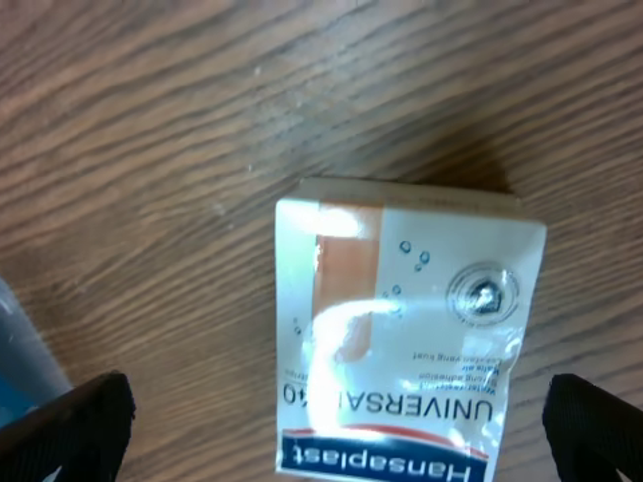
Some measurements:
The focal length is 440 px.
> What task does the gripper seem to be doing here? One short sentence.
It looks to be lining up its open fingers around the Hansaplast box, probably to pick it up.
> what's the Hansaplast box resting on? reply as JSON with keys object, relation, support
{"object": "Hansaplast box", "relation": "on", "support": "brown wooden surface"}
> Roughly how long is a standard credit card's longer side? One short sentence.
A standard credit card is about 8.6 cm long.
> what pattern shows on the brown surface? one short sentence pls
It has dark, streaky wood grain lines running diagonally across it.
> Is the plaster box at pixel column 397, row 322 on the gripper's line, within 1 centimeter?
no
> What is the forward (approach-axis) distance from the jaw tips to the plaster box at pixel column 397, row 322? (in centimeters)
Estimated 3.7 centimeters.
